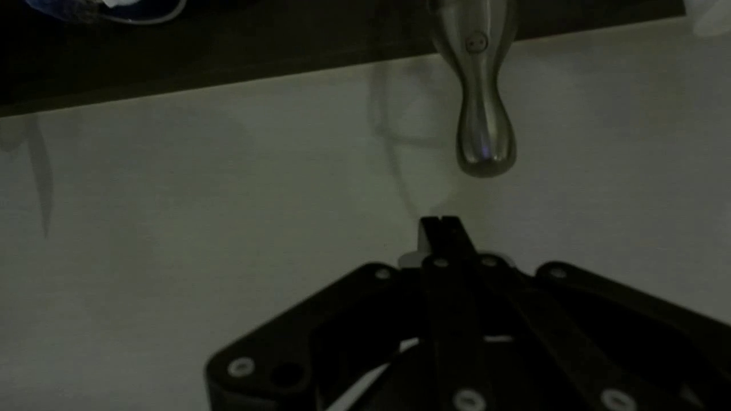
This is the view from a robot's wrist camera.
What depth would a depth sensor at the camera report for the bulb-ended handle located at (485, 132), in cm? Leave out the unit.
18.9
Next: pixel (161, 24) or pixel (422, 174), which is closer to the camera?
pixel (422, 174)
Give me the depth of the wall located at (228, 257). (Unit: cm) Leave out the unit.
36.3
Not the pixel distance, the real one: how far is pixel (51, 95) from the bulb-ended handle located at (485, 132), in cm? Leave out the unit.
45.7
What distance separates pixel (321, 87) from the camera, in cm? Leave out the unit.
37.1
